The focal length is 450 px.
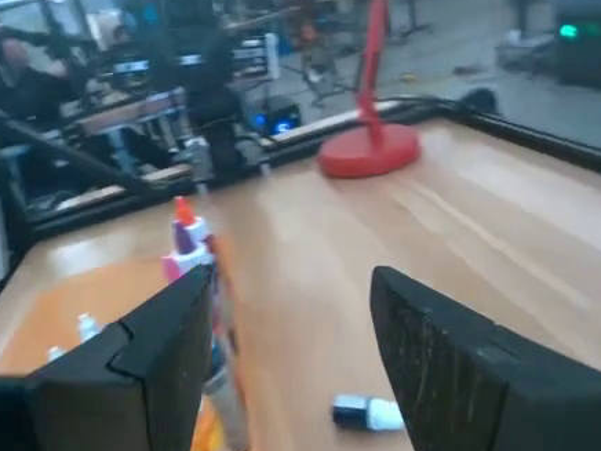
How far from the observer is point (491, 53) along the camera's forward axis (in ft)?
13.761

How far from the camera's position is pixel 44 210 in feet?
2.488

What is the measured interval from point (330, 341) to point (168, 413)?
0.302 meters

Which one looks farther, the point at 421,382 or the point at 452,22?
the point at 452,22

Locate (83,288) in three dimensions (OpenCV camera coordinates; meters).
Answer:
(-0.204, 0.060, 0.402)

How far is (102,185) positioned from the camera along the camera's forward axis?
795 mm

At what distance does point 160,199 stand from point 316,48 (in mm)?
4156

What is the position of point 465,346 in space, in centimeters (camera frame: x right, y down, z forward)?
(2.6, 1.9, 7.3)

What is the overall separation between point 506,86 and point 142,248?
12.493ft

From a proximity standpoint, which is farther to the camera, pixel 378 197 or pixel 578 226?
pixel 378 197

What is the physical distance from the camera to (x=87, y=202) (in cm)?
75.4

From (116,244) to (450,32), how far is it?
4.843 metres

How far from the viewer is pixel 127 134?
1.896 m

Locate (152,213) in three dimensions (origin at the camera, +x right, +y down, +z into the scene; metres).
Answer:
(-0.235, -0.020, 0.689)

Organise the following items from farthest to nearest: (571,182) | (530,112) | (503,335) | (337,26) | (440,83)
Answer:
(337,26) > (440,83) > (530,112) > (571,182) > (503,335)

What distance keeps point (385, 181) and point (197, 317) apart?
53.7 cm

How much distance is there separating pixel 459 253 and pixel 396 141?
10.40 inches

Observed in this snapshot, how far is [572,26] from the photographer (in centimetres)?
318.2

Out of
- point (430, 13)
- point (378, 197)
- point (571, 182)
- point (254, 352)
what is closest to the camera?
point (254, 352)

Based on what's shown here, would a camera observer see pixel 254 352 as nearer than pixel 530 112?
Yes

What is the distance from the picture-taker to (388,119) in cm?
77.2

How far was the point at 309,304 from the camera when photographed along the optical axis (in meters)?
0.405

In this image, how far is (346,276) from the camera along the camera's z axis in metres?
0.432
